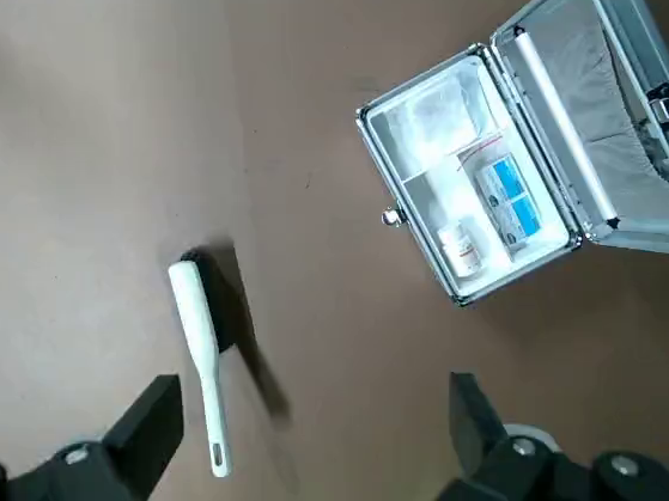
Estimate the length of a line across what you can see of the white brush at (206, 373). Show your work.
Physical size ≈ 27.8 cm
Edges: (182, 261), (229, 472)
Size in the image = √((229 − 182)² + (472 − 261)²) = 216 px
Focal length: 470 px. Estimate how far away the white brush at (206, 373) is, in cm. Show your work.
Depth = focal length × physical size / size in the image = 470 × 27.8 / 216 = 60.5 cm
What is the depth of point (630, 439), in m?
0.644
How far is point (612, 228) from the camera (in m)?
0.499
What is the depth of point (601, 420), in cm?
64.3
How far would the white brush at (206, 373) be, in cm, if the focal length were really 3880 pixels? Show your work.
Depth = focal length × physical size / size in the image = 3880 × 27.8 / 216 = 499.4 cm
